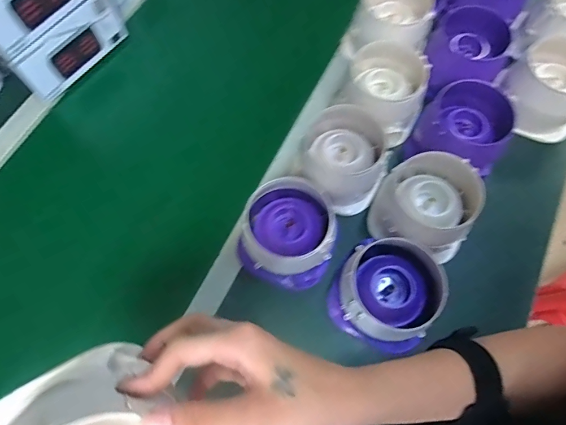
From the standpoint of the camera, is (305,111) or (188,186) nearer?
(305,111)

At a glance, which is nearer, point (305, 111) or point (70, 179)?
point (305, 111)

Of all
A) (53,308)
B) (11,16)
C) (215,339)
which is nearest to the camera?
(215,339)

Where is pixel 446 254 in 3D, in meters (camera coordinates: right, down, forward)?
(0.245, 0.063, 0.582)

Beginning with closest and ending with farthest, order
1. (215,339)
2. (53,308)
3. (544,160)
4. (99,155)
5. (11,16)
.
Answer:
1. (215,339)
2. (11,16)
3. (544,160)
4. (53,308)
5. (99,155)

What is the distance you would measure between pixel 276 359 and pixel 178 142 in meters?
0.728

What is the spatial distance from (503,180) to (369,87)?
253mm

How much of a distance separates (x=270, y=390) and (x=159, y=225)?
66.8 cm

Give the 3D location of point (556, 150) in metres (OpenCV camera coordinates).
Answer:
(0.454, -0.103, 0.646)

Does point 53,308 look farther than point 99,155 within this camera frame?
No

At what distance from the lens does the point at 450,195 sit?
0.549 m

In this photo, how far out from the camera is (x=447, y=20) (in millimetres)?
662

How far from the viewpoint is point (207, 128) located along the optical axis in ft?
2.874

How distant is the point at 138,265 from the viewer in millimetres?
792

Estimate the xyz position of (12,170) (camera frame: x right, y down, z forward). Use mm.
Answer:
(-479, -74, 689)

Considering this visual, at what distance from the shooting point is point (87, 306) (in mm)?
724

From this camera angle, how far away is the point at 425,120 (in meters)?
0.641

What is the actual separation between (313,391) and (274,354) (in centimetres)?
3.1

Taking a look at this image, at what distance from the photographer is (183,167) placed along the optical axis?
2.820ft

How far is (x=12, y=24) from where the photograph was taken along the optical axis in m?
0.562

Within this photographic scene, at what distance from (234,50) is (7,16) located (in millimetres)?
571

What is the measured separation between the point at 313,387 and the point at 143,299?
2.051ft

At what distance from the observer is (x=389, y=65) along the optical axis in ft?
2.146
